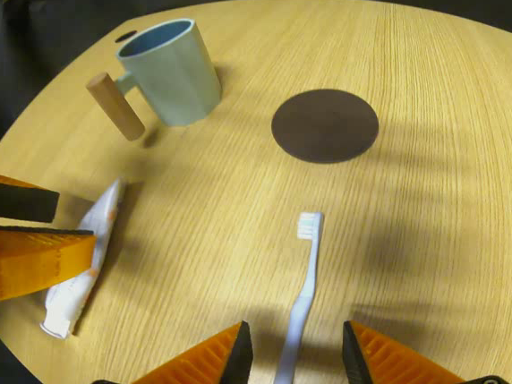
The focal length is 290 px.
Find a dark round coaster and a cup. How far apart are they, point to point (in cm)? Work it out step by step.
Dark round coaster: at (323, 124), depth ≈ 24.2 cm
Cup: at (165, 57), depth ≈ 18.1 cm
Gap in the image plane ≈ 13.7 cm
Depth gap = 24.2 − 18.1 = 6.1 cm
Distance = √(gap in the image plane² + depth gap²) = √(13.7² + 6.1²) = 15.0 cm
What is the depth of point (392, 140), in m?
0.228
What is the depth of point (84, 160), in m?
0.265
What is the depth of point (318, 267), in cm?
18.6
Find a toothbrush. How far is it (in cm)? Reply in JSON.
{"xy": [311, 218], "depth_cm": 20.2}
